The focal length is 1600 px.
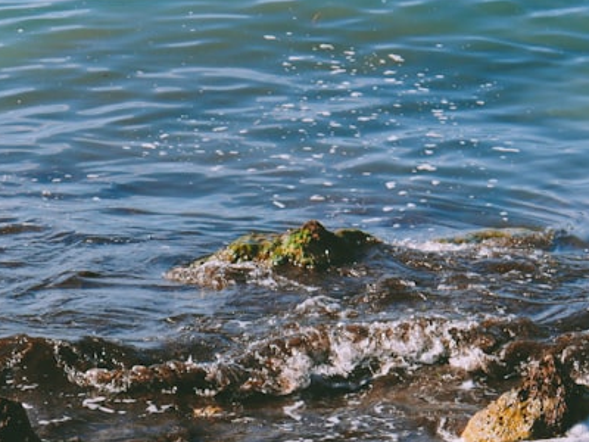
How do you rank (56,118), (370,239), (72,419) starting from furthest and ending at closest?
(56,118) > (370,239) > (72,419)

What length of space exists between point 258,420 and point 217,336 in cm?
94

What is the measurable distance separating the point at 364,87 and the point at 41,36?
9.62 ft

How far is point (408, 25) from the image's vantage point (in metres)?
13.6

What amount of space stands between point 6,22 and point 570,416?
828 cm

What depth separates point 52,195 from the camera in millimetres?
9754

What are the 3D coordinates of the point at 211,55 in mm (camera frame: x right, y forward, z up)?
(-672, 12865, 1340)

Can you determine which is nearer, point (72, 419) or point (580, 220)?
point (72, 419)

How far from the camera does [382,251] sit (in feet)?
28.7

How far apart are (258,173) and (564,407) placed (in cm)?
417

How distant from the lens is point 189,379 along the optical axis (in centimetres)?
716

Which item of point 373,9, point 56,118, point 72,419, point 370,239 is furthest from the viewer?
point 373,9

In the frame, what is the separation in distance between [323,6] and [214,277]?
599 centimetres

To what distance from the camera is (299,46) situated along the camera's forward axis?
513 inches

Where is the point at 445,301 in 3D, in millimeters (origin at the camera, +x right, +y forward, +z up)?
(756, 8146, -403)

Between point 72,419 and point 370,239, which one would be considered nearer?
point 72,419

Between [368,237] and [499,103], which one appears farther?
[499,103]

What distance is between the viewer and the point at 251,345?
755 cm

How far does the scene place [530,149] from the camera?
10954mm

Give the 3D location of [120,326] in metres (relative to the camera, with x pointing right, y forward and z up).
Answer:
(-0.86, 7.82, -0.52)

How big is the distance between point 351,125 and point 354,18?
9.06 feet

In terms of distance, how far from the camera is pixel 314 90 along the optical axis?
12.0 meters

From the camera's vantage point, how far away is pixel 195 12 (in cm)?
1377
